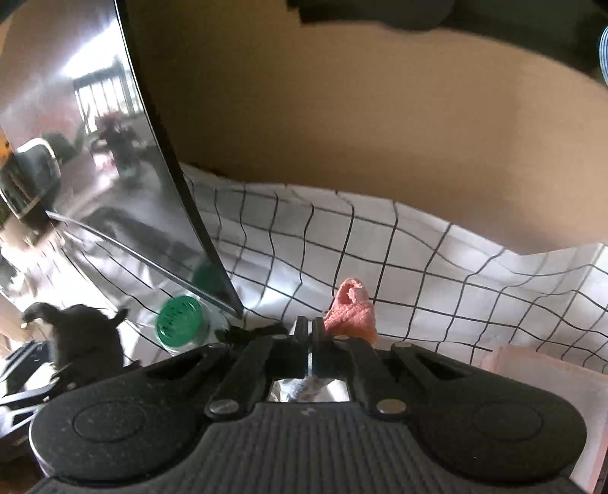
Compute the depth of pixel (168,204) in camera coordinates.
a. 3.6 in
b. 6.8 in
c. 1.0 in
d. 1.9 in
b.
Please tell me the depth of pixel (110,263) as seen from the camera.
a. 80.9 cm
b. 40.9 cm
b.
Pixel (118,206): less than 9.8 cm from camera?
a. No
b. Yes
a.
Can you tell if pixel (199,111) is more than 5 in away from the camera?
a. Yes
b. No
a.
